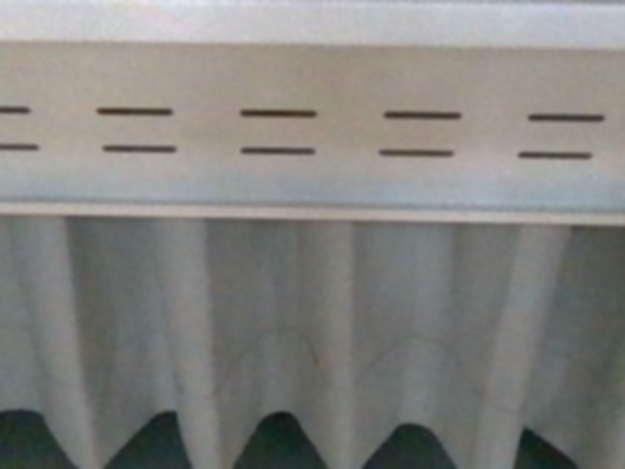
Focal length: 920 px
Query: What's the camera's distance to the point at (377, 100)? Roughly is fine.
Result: Its depth is about 21 inches.
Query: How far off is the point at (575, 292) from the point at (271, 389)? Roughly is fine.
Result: 10 inches or so.
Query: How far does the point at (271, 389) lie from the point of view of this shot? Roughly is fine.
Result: Roughly 31 inches from the viewpoint.
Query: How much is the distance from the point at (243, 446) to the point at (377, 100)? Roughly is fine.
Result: Around 15 inches.
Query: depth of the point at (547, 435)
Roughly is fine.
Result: That's 32 inches.
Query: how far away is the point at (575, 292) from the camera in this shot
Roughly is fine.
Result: The camera is 30 inches from the point at (575, 292).
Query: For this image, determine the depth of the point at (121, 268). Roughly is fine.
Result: Around 28 inches.
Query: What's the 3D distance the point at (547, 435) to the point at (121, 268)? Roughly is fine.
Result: I'd say 16 inches.
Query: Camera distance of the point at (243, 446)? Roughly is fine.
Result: It's about 32 inches away.
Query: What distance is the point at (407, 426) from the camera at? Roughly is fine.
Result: I'd say 32 inches.
